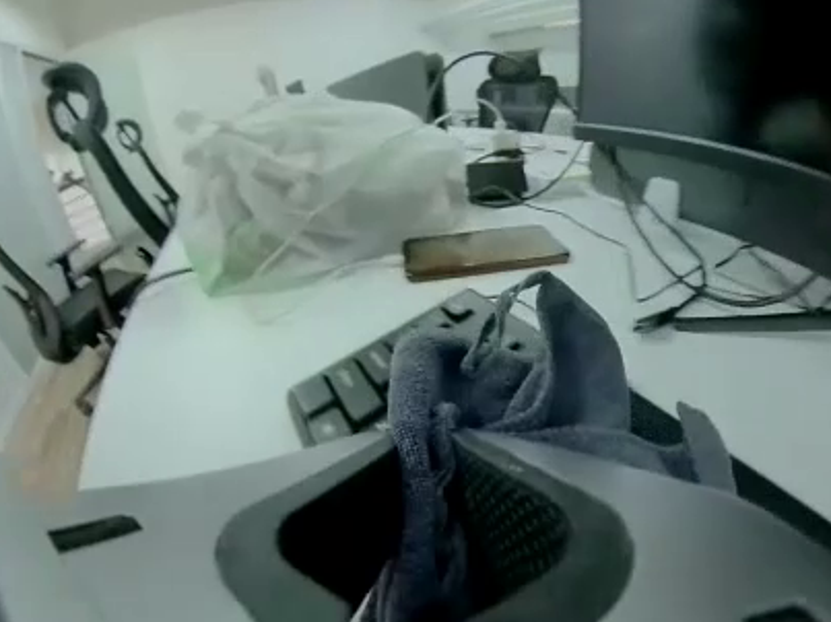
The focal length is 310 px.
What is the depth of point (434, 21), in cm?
368.7
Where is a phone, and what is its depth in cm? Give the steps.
Location: (497, 248)
Endpoints: (406, 261), (557, 243)
Size in the image = √((557 − 406)² + (261 − 243)²) = 152 px
Actual size ≈ 14.8 cm
Distance from the camera = focal length × actual size / size in the image = 310 × 14.8 / 152 = 30.2 cm
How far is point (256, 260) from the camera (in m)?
0.271
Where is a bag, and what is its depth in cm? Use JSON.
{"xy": [304, 190], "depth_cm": 25.9}
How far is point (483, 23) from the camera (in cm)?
353.7
